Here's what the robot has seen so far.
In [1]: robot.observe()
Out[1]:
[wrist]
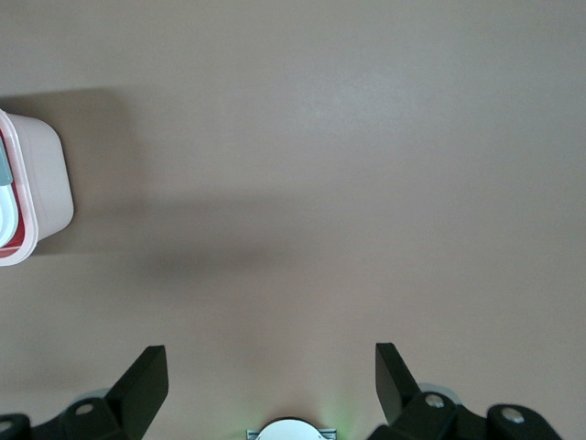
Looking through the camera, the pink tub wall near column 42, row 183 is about 536mm away.
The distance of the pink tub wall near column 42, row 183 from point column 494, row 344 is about 838mm.
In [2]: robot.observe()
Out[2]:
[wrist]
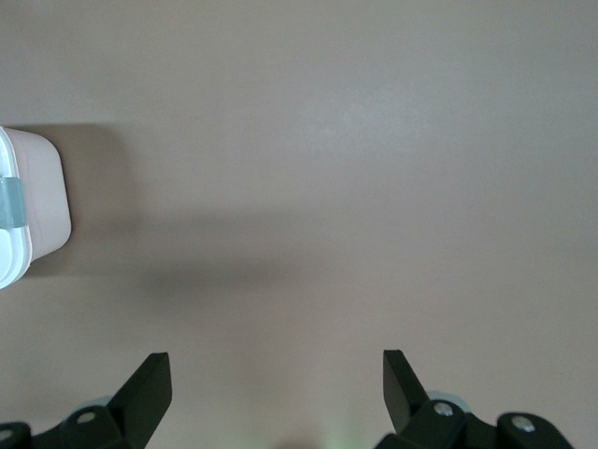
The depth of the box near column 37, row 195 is 517mm.
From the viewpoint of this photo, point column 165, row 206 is 612mm away.
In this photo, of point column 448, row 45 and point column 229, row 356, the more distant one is point column 229, row 356.
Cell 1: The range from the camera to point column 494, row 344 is 679mm.
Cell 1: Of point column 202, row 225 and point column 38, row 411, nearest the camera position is point column 202, row 225.
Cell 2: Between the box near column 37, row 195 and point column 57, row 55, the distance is 235mm.
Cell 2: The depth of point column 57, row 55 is 571mm.
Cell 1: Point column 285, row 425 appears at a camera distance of 713mm.
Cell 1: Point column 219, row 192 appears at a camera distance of 625mm.
